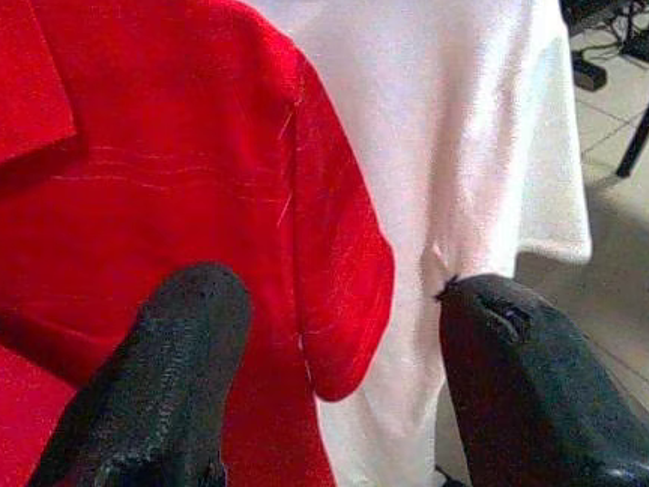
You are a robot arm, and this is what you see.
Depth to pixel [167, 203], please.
about 0.231 m
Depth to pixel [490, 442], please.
about 0.081 m
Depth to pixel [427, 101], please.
about 0.308 m
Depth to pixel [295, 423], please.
about 0.339 m
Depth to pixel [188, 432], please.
about 0.066 m
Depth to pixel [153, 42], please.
about 0.183 m
